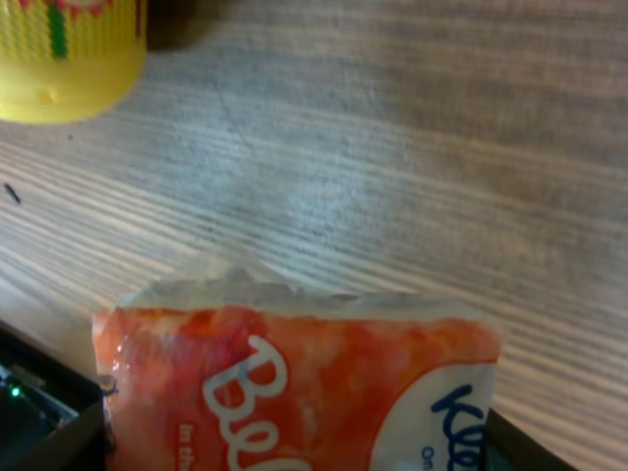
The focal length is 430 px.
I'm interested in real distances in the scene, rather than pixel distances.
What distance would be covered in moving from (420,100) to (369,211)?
0.119ft

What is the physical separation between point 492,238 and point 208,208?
0.323 feet

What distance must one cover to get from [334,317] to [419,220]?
0.205 feet

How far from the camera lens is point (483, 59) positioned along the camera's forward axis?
3.63 inches

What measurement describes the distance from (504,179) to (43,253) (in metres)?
0.26

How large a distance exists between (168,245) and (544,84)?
5.96 inches

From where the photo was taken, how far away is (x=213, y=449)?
6.3 centimetres

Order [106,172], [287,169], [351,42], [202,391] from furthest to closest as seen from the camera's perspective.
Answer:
1. [106,172]
2. [287,169]
3. [351,42]
4. [202,391]

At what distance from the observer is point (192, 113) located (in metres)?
0.14

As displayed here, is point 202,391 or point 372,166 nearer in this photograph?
point 202,391

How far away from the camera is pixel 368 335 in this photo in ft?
0.21

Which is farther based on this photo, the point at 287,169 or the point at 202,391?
the point at 287,169

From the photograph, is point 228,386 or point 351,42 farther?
point 351,42

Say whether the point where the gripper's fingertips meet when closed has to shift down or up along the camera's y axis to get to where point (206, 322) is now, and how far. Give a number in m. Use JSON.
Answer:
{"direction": "up", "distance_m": 0.021}

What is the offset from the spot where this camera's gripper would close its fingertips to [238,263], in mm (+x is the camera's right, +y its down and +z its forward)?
(-25, -23, 74)

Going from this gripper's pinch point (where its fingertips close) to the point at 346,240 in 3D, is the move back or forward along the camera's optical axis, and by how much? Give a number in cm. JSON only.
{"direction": "forward", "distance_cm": 4.2}

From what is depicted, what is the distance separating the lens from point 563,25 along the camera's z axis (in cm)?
8.3

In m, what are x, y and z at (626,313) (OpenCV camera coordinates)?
(0.078, 0.020, 0.109)

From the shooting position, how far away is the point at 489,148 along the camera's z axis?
4.01 inches

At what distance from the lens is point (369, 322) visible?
6.6cm

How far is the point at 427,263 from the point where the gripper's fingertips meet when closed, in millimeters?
57

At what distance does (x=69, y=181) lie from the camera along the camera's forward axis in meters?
0.19

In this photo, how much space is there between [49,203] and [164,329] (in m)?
0.19

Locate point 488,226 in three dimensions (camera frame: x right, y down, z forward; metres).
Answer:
(0.045, -0.002, 0.113)

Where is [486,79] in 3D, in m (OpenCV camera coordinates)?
(0.037, -0.034, 0.094)

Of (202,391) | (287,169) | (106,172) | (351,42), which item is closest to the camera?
(202,391)

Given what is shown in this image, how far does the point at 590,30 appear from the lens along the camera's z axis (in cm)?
8.2
